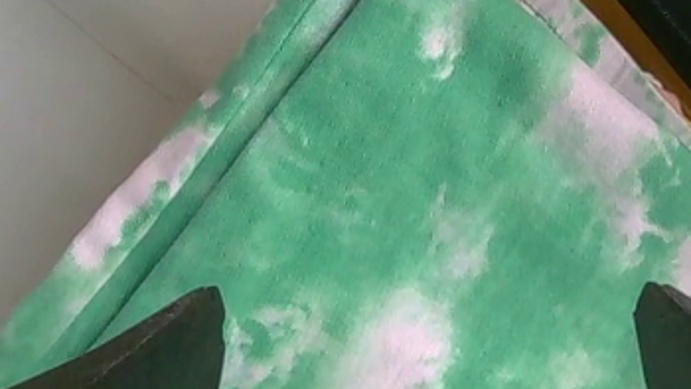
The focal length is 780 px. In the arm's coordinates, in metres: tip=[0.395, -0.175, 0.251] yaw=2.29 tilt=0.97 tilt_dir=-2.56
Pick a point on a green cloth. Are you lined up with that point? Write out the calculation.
Green cloth: pixel (427, 210)
Going straight down, the gripper lands at: (369, 294)
Offset right in the image ~ 0.018 m
Offset up in the image ~ 0.027 m
Image right, in the arm's axes = (cos(yaw), sin(yaw)) = (cos(2.29), sin(2.29)) = (-0.659, 0.752)
Image up, in the arm's axes = (-sin(yaw), cos(yaw)) = (-0.752, -0.659)
Move = offset right * image right + offset up * image up = 0.018 * (-0.659, 0.752) + 0.027 * (-0.752, -0.659) = (-0.032, -0.004) m
New position = tip + move = (0.395, -0.175) + (-0.032, -0.004) = (0.363, -0.179) m
Distance to move = sqrt((-0.032)**2 + (-0.004)**2) = 0.032 m
Lined up (within 0.02 m)? 0.032 >= 0.02, so no
